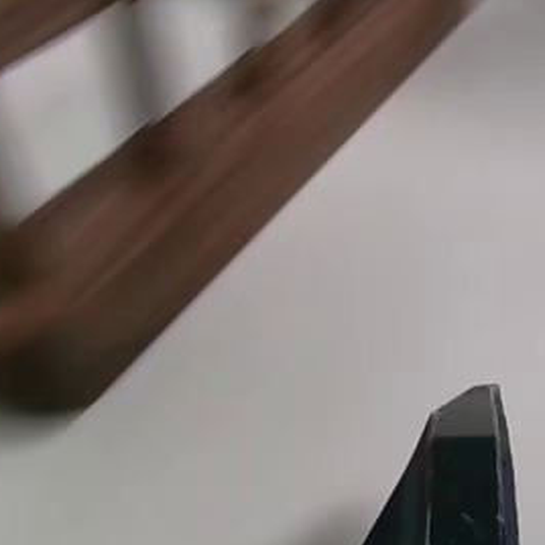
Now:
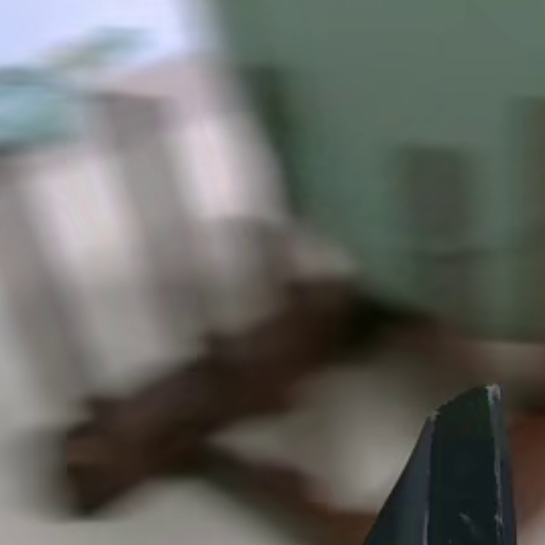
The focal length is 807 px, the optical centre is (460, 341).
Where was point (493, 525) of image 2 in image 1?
on the gripper
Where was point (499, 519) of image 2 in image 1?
on the gripper
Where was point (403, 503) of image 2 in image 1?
on the gripper
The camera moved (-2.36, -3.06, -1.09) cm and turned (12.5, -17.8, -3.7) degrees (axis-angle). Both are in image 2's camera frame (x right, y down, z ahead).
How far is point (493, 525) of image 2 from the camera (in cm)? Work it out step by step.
Match in image 1: it moves with the camera, so can't triangulate
Depth by eye ≈ 7.0 cm
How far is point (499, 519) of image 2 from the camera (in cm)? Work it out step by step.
Match in image 1: it moves with the camera, so can't triangulate
Depth by eye ≈ 7.1 cm
